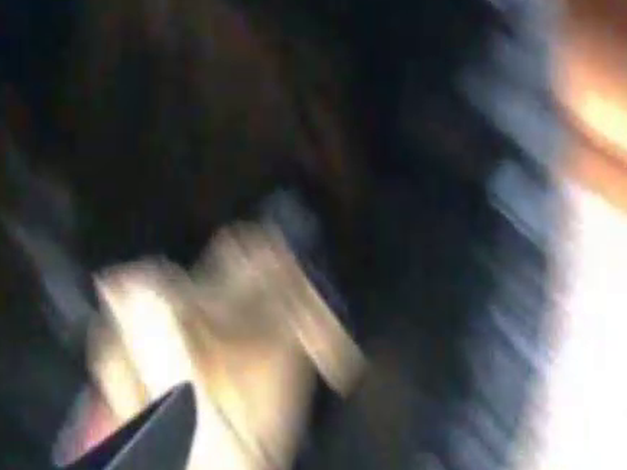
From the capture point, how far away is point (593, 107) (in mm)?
764

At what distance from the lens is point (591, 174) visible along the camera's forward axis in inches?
29.44

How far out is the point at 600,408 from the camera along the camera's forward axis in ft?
1.848

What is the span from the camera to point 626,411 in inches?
21.96

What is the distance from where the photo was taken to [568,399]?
0.572m
